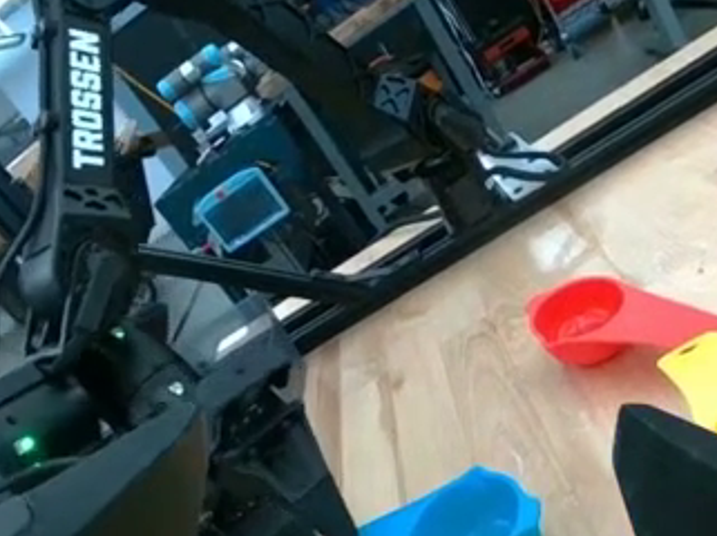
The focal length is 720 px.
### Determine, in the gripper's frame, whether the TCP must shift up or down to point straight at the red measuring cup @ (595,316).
You'd move down.

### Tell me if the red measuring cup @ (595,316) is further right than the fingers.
Yes.

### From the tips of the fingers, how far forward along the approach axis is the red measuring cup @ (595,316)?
I'd say 31.8 centimetres.

